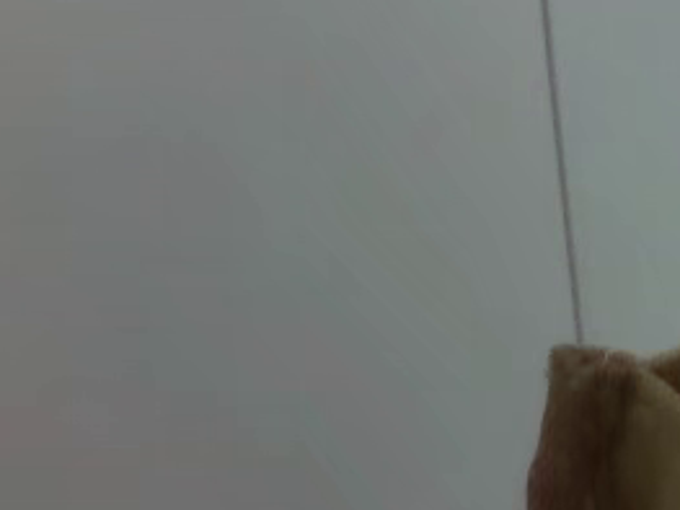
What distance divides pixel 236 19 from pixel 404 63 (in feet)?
0.253

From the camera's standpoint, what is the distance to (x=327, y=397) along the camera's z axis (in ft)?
1.743

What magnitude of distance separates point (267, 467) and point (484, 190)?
14.0 cm

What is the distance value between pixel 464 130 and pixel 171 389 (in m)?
0.157

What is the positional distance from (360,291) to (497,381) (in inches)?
3.00

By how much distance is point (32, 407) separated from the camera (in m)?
0.459

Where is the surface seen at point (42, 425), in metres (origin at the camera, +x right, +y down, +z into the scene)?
(-0.087, 0.050, 0.461)

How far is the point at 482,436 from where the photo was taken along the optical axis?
0.580m

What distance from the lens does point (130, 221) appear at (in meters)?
0.479

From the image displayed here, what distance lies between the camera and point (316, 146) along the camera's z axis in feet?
1.730

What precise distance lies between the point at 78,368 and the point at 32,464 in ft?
0.101

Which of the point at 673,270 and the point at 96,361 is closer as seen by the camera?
the point at 96,361

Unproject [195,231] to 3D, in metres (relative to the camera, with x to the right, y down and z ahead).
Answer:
(-0.046, -0.007, 0.495)

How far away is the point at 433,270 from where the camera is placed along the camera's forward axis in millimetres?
565

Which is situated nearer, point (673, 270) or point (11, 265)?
point (11, 265)

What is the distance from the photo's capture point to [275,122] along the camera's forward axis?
1.690 feet

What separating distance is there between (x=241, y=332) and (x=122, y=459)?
0.190ft

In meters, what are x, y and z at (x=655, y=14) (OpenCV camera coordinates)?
(0.131, -0.100, 0.658)

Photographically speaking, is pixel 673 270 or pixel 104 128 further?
pixel 673 270

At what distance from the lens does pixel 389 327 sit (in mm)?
551

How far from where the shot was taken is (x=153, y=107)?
48.3cm
